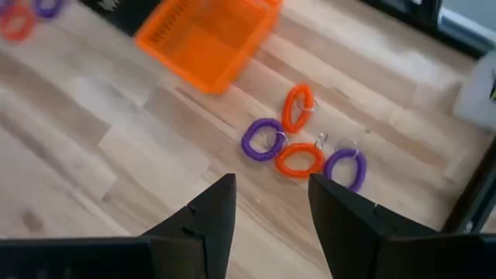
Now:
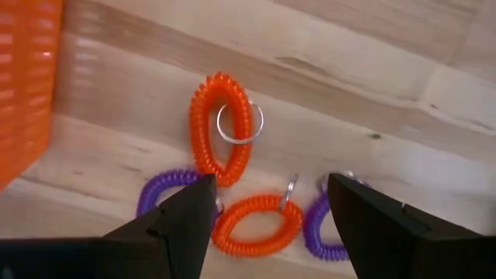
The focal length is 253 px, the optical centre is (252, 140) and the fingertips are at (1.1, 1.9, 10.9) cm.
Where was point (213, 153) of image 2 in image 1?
[290, 117]
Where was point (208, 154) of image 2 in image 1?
[289, 115]
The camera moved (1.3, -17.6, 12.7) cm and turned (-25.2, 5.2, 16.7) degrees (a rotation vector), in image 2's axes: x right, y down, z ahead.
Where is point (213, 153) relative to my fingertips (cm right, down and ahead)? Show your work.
Match in image 1: (290, 117)
Lens distortion: small
Corrected for the turn = (290, 117) rotated by (25.2, -5.2, -16.7) degrees = (243, -15)
Parallax in y = -15 - 153 = -168 px
Pixels from centre = -15 - 140 = -155 px
Depth = (focal length * move down - pixels from centre * move ahead) / parallax = (253 * (-17.6) - (-155) * 12.7) / (-168) = (-4452.8 - (-1968.5)) / (-168) = -2484.3 / (-168) = 14.8 cm
Right of the camera = (x - centre x) * depth / focal length = (213 - 252) * 14.8 / 253 = -2.3 cm
Down from the camera = (y - centre y) * depth / focal length = (153 - 140) * 14.8 / 253 = 0.8 cm
From the fingertips = (right, down, depth) - fingertips = (-2.3, 0.8, 14.8) - (1.1, 1.9, 10.9) = (-3.4, -1.1, 3.9) cm
Between the fingers? no
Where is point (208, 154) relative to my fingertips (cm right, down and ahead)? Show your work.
Match in image 1: (289, 115)
Lens distortion: small
Corrected for the turn = (289, 115) rotated by (25.2, -5.2, -16.7) degrees = (242, -17)
Parallax in y = -17 - 154 = -171 px
Pixels from centre = -17 - 140 = -157 px
Depth = (focal length * move down - pixels from centre * move ahead) / parallax = (253 * (-17.6) - (-157) * 12.7) / (-171) = (-4452.8 - (-1993.9)) / (-171) = -2458.9 / (-171) = 14.4 cm
Right of the camera = (x - centre x) * depth / focal length = (208 - 252) * 14.4 / 253 = -2.5 cm
Down from the camera = (y - centre y) * depth / focal length = (154 - 140) * 14.4 / 253 = 0.8 cm
From the fingertips = (right, down, depth) - fingertips = (-2.5, 0.8, 14.4) - (1.1, 1.9, 10.9) = (-3.6, -1.1, 3.5) cm
Between the fingers? no
